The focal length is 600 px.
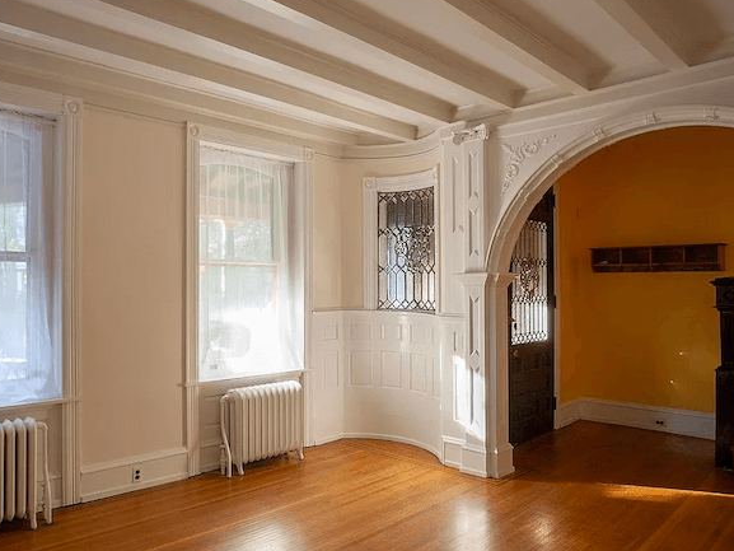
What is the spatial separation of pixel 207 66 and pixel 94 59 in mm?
771

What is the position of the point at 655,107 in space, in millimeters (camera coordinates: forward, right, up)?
(4536, 2015, 1194)

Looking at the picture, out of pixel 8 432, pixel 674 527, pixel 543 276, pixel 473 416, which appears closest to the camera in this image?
pixel 8 432

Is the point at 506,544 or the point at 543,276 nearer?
the point at 506,544

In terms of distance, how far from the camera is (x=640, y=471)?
5513 millimetres

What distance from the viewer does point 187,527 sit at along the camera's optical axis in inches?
151

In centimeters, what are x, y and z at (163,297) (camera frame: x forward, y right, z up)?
(461, -161, -17)

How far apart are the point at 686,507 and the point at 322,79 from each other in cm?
398

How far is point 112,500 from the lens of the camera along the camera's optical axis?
421 cm

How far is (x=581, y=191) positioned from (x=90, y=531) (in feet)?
20.7

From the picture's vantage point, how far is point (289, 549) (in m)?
3.62

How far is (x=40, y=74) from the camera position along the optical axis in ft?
12.5

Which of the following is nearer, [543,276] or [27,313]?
[27,313]

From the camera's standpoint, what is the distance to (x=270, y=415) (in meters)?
5.22

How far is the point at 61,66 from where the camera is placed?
3.84m

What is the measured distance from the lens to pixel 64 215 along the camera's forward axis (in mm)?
3969

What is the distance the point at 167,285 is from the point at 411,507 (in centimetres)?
246

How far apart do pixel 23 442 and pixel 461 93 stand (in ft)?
13.3

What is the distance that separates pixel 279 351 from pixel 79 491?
216 centimetres

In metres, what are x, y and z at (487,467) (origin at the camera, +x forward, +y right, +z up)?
(5.24, 0.98, -1.59)

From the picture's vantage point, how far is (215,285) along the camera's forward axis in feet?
16.9

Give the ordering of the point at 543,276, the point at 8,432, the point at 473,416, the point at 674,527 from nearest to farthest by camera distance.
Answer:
1. the point at 8,432
2. the point at 674,527
3. the point at 473,416
4. the point at 543,276
